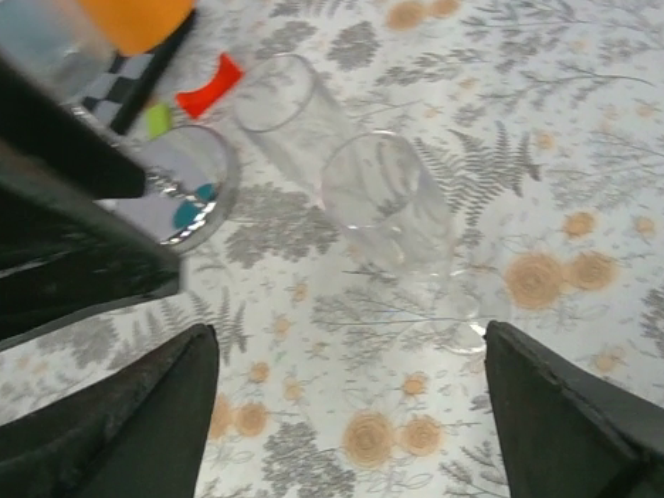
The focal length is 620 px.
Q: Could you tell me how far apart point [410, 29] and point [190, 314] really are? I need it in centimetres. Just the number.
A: 34.9
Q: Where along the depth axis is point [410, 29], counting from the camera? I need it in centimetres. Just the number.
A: 60.5
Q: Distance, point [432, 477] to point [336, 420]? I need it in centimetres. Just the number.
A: 8.6
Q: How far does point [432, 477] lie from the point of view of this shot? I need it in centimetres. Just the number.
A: 42.8
